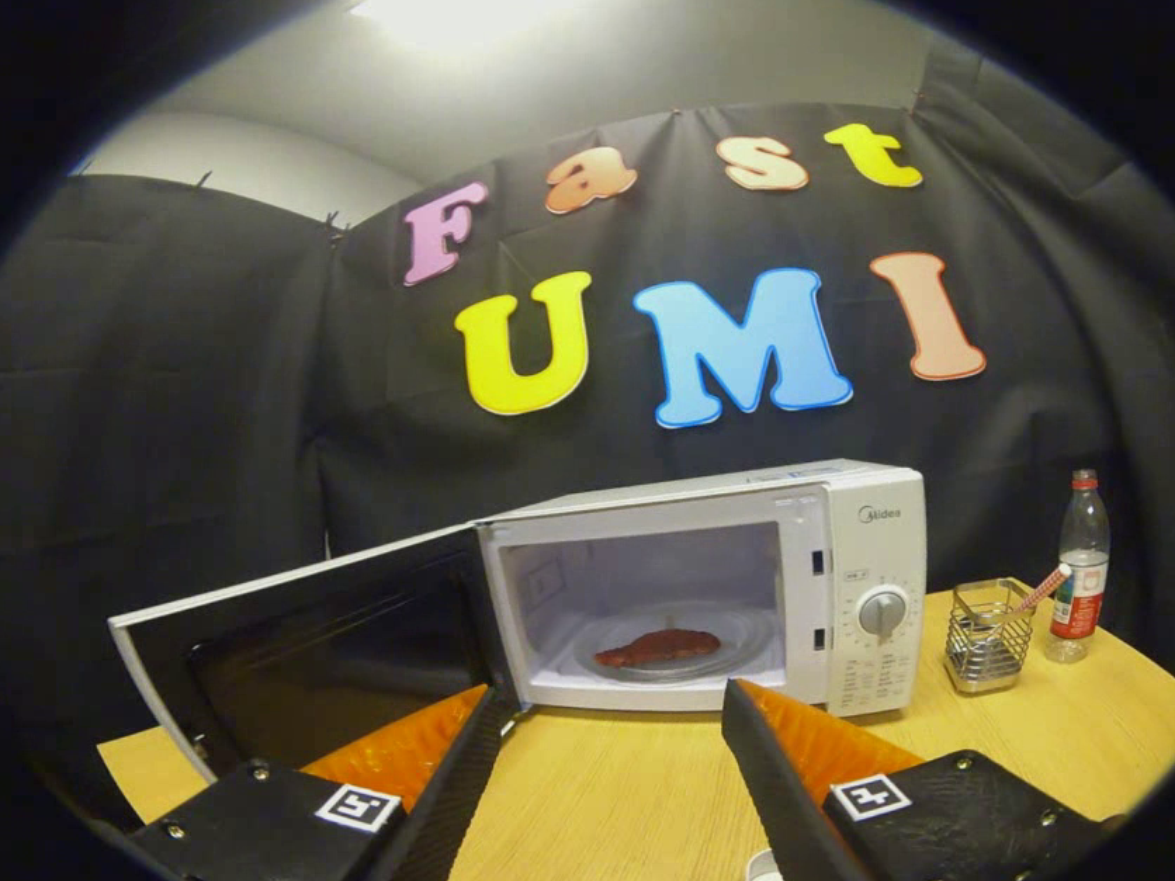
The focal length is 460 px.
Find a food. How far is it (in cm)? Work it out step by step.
Location: (668, 644)
Edge pixels: (594, 655), (715, 637)
Size in the image = √((715 − 594)² + (655 − 637)²) = 122 px
Physical size ≈ 13.0 cm
Distance from the camera = focal length × physical size / size in the image = 460 × 13.0 / 122 = 49.0 cm
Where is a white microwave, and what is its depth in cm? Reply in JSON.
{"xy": [748, 573], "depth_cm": 57.6}
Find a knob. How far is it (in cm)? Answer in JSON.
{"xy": [886, 606], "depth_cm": 27.4}
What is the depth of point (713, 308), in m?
0.70
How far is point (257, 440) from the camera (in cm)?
80.2
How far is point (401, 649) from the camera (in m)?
0.27
